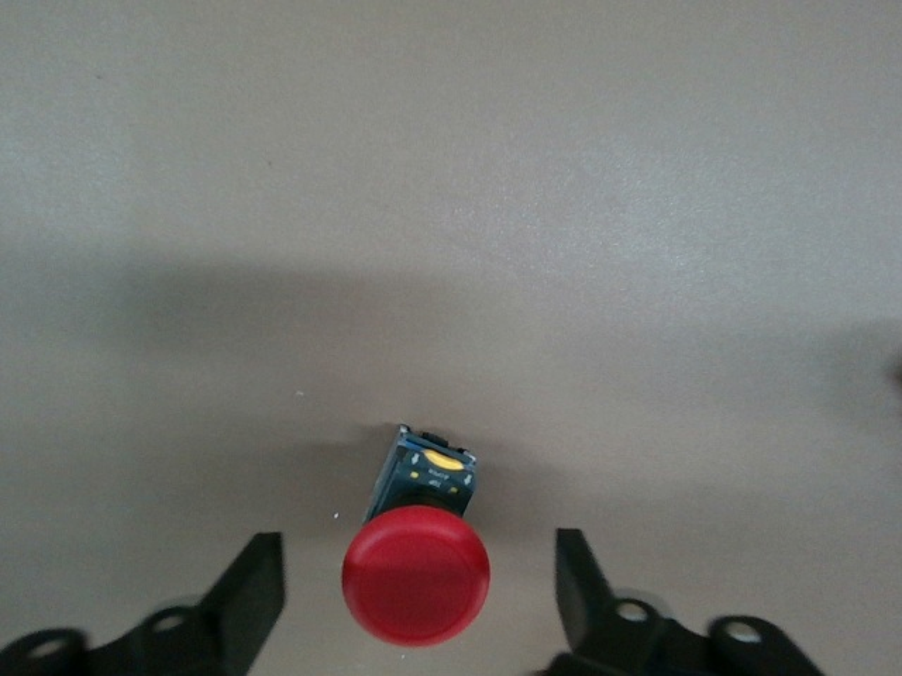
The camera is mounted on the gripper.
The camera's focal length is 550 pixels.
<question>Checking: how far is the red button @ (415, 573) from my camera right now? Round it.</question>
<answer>approximately 14 centimetres</answer>
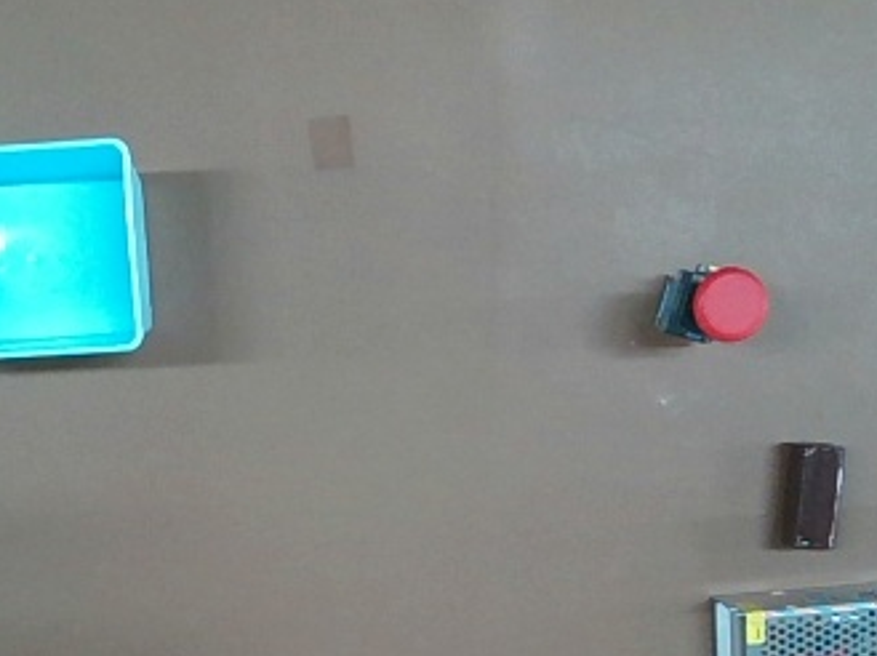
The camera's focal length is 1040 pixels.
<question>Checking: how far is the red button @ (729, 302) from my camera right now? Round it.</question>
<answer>approximately 53 centimetres</answer>
